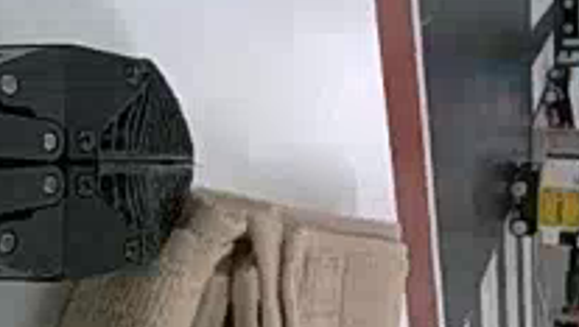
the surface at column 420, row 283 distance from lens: 3.28 m
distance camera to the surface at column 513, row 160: 5.43 m
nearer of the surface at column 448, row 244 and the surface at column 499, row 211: the surface at column 448, row 244
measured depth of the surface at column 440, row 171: 3.47 m
